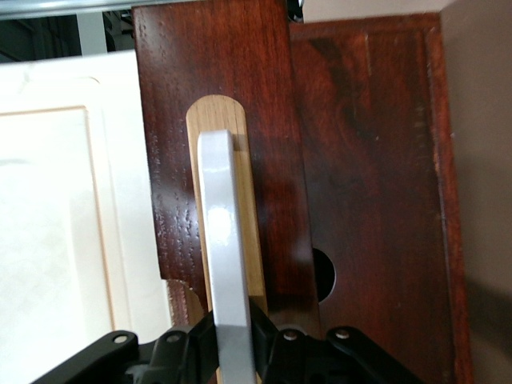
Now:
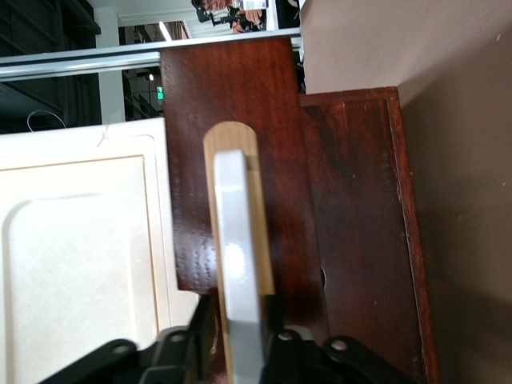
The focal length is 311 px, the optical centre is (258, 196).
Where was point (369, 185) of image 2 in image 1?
[396, 150]
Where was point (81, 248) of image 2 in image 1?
[2, 236]
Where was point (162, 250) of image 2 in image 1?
[117, 237]
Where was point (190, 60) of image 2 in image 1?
moved
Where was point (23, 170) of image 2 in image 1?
out of view
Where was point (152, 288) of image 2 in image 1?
[104, 288]
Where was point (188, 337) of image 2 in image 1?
on the gripper
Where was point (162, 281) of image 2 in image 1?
[117, 278]
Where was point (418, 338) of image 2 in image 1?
[450, 347]
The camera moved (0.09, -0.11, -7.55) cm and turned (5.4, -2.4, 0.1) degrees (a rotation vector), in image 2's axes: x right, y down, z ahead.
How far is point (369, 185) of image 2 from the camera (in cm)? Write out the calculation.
Match in image 1: (396, 150)
Lens distortion: small
With the camera's turn undone = (396, 150) rotated by (-5.4, 2.4, -0.1) degrees = (410, 179)
Shift in x = 410 - 369 = 41 px
Pixels from centre = 410 - 258 = 152 px
Depth = (focal length × move right - pixels from centre × move ahead) / shift = (311 × 0.09 - 152 × (-7.55)) / 41 = (27.99 - (-1147.6)) / 41 = 1175.59 / 41 = 28.7 cm
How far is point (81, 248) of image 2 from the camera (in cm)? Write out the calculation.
Match in image 1: (2, 236)
Lens distortion: small
With the camera's turn undone = (2, 236) rotated by (-5.4, 2.4, -0.1) degrees = (19, 265)
Shift in x = 19 - 81 = -62 px
Pixels from centre = 19 - 258 = -239 px
Depth = (focal length × move right - pixels from centre × move ahead) / shift = (311 × 0.09 - (-239) × (-7.55)) / (-62) = (27.99 - 1804.45) / (-62) = -1776.46 / (-62) = 28.7 cm
